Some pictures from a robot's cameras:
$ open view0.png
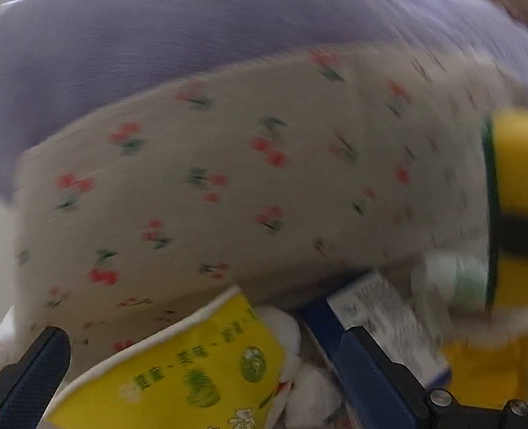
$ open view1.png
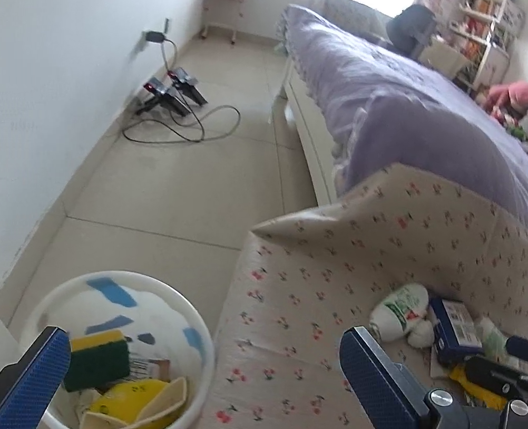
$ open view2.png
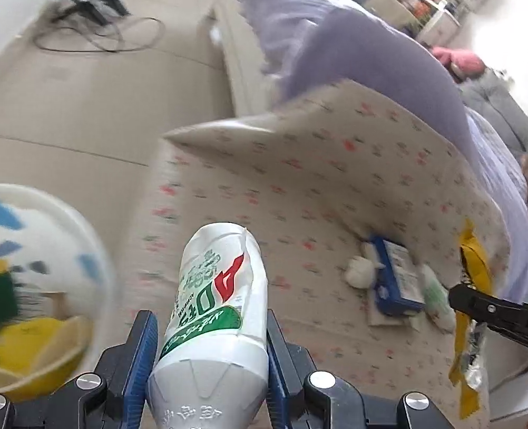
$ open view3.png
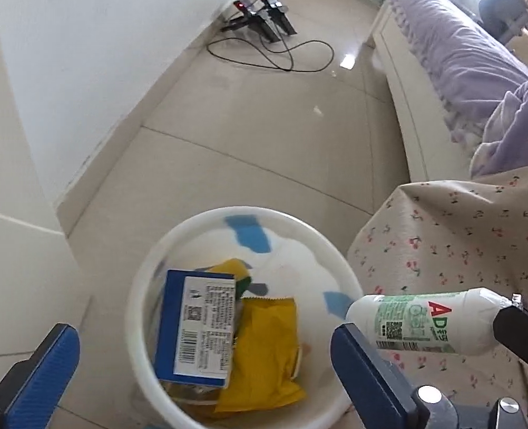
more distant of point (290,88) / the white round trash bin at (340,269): Point (290,88)
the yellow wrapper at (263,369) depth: 24.3 centimeters
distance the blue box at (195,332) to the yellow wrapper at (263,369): 6.6 centimeters
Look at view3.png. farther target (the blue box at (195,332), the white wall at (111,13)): The white wall
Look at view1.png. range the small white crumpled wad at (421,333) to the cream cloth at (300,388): 16.5 centimeters
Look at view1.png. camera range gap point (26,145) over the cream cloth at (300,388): 20.7 centimeters
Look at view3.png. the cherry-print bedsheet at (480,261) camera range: 31.6 centimeters
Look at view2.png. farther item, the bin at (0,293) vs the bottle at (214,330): The bin
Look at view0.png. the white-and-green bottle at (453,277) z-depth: 19.9 centimeters
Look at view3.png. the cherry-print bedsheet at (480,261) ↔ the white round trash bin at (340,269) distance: 20.1 centimeters
